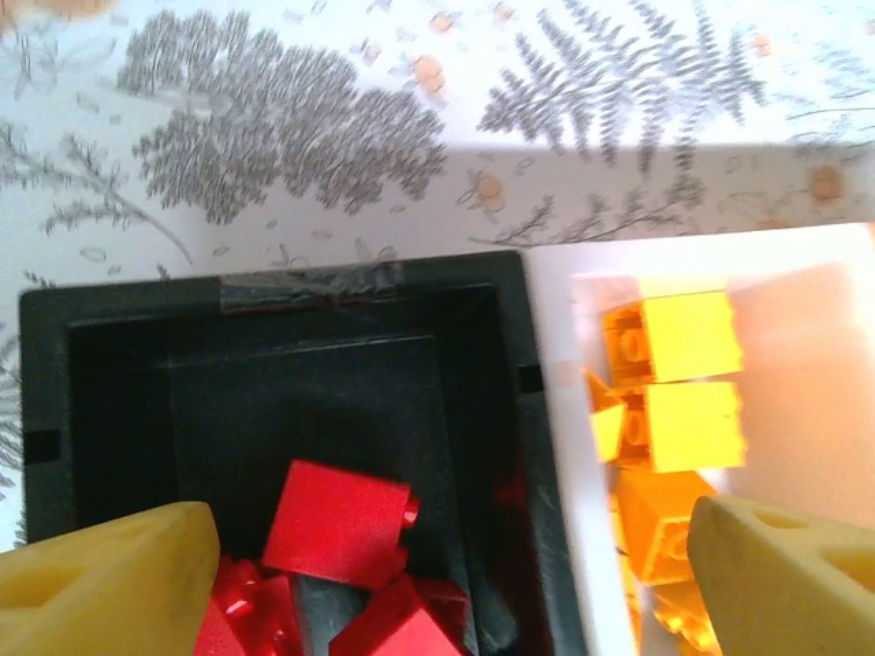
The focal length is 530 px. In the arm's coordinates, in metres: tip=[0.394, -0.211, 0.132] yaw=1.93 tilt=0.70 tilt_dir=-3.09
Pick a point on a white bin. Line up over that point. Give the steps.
White bin: at (820, 343)
Going straight down, the gripper lands at: (391, 487)
Gap right in the picture ≈ 0.144 m
Gap up in the picture ≈ 0.044 m
Picture right, in the arm's axes = (cos(yaw), sin(yaw)) = (cos(1.93), sin(1.93)) = (-0.352, 0.936)
Picture up, in the arm's axes = (-sin(yaw), cos(yaw)) = (-0.936, -0.352)
Move = gap right × picture right + gap up × picture up = 0.144 × (-0.352, 0.936) + 0.044 × (-0.936, -0.352) = (-0.092, 0.119) m
Goal = tip + move = (0.394, -0.211) + (-0.092, 0.119) = (0.302, -0.092) m
Length of the move = √((-0.092)² + 0.119²) = 0.150 m
Already lined up (within 0.02 m)? 0.150 ≥ 0.02, so no
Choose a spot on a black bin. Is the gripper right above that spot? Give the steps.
Black bin: at (275, 371)
Going straight down, the gripper lands at: (391, 487)
Gap right in the picture ≈ -0.039 m
Gap up in the picture ≈ 0.040 m
Picture right, in the arm's axes = (cos(yaw), sin(yaw)) = (cos(1.93), sin(1.93)) = (-0.352, 0.936)
Picture up, in the arm's axes = (-sin(yaw), cos(yaw)) = (-0.936, -0.352)
Move = gap right × picture right + gap up × picture up = -0.039 × (-0.352, 0.936) + 0.040 × (-0.936, -0.352) = (-0.024, -0.051) m
Goal = tip + move = (0.394, -0.211) + (-0.024, -0.051) = (0.370, -0.262) m
Length of the move = √((-0.024)² + (-0.051)²) = 0.056 m
Lined up (within 0.02 m)? 0.056 ≥ 0.02, so no
